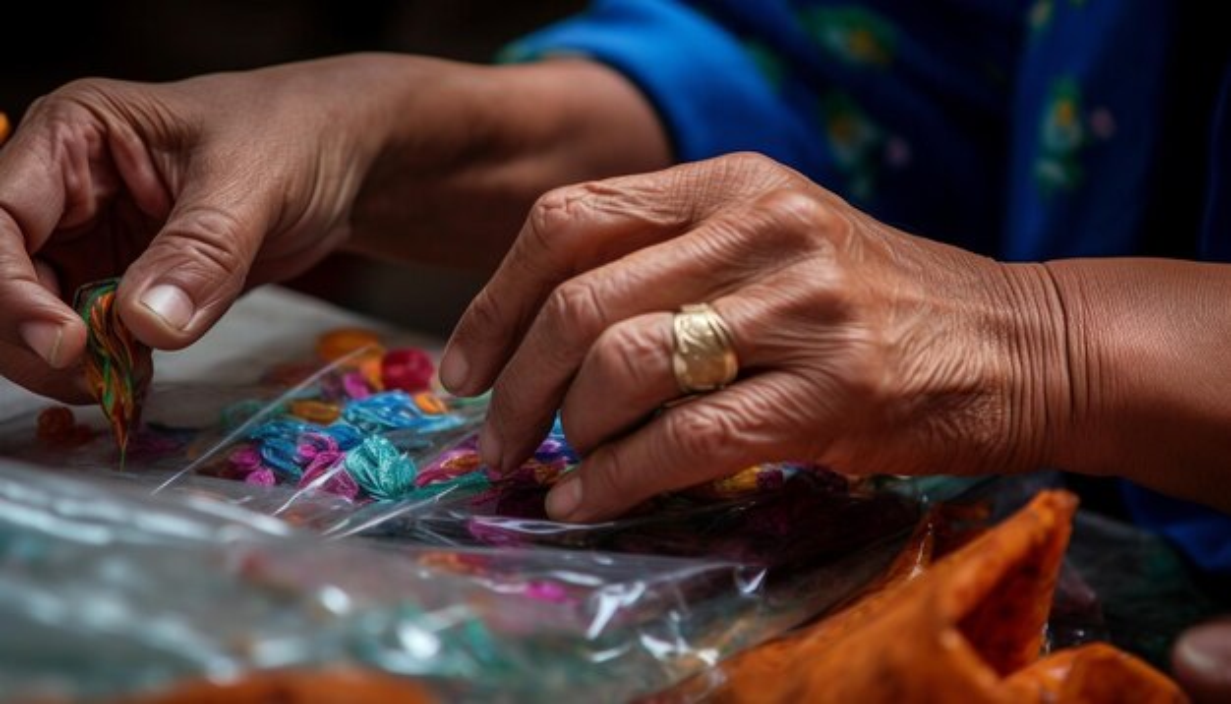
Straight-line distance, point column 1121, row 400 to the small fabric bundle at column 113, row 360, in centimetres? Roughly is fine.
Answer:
26 centimetres
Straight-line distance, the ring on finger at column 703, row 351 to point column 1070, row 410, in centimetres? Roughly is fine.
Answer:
10 centimetres
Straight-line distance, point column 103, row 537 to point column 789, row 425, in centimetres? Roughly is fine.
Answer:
16 centimetres
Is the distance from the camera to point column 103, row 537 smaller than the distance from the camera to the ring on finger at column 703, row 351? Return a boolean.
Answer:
True
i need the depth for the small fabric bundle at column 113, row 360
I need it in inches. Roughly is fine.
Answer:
21 inches
